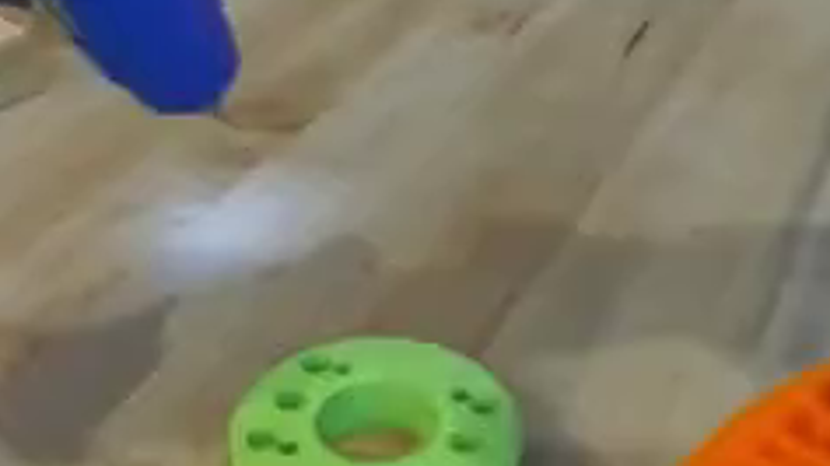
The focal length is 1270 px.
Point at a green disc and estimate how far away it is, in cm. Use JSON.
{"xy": [372, 429], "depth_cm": 40.5}
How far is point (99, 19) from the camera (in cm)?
33.0
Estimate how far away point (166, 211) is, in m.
0.510
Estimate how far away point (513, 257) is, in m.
0.500
